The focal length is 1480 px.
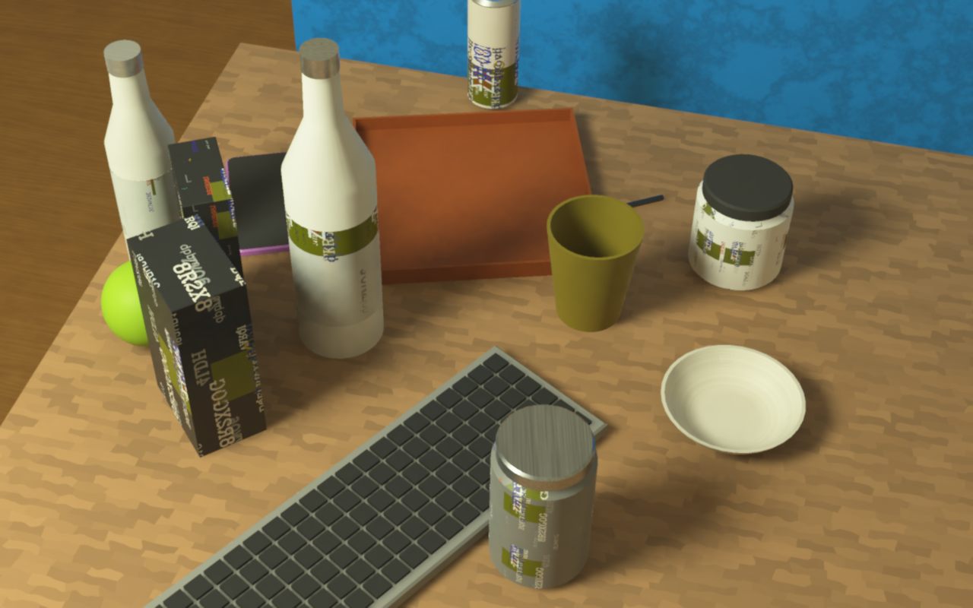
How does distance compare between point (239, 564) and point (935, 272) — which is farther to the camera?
point (935, 272)

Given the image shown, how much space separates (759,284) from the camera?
4.456 feet

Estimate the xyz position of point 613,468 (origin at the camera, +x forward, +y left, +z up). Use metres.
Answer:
(1.216, -0.105, -0.135)

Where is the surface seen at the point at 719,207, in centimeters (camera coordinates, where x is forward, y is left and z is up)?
(130.7, -20.6, 8.6)

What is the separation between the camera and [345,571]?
1.12m

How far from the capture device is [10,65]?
10.094ft

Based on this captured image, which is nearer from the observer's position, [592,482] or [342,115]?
[592,482]

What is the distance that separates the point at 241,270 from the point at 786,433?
0.47 meters

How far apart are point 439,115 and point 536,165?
0.12m

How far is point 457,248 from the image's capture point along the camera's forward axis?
1399mm

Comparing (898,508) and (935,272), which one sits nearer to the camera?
(898,508)

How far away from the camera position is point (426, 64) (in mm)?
1835

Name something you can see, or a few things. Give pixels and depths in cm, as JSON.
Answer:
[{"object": "box", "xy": [198, 333], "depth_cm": 112.6}, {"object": "jar", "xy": [542, 495], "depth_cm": 104.8}]

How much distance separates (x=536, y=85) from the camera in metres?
1.82

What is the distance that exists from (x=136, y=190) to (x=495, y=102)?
416 millimetres

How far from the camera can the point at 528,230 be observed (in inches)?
55.81

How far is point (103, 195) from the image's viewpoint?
2.79 metres

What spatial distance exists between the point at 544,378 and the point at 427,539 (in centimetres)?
20.8
